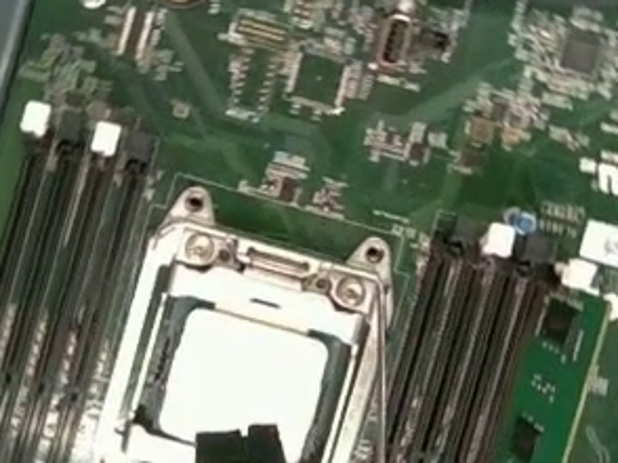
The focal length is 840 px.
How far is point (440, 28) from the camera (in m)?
0.250
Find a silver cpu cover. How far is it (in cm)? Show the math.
Location: (251, 331)
Opposite edges: (123, 345), (367, 411)
Apparent span = √((367 − 123)² + (411 − 345)²) = 253 px
Actual span ≈ 7.5 cm
Depth = focal length × actual span ÷ apparent span = 840 × 7.5 ÷ 253 = 24.9 cm
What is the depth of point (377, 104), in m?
0.251
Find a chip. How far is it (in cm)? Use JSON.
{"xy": [583, 47], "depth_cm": 25.0}
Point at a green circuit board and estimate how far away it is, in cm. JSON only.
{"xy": [568, 125], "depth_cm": 25.0}
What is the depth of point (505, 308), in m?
0.245
